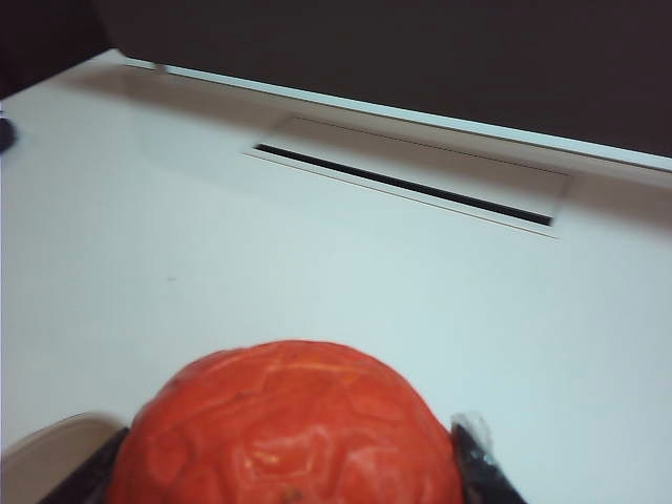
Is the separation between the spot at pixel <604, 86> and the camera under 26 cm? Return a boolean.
false
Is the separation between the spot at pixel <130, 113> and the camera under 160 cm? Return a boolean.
true
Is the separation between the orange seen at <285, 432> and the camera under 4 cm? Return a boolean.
false
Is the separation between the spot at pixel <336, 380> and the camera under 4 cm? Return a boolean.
false
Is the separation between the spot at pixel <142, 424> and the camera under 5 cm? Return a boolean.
false
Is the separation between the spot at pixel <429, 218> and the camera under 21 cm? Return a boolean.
false
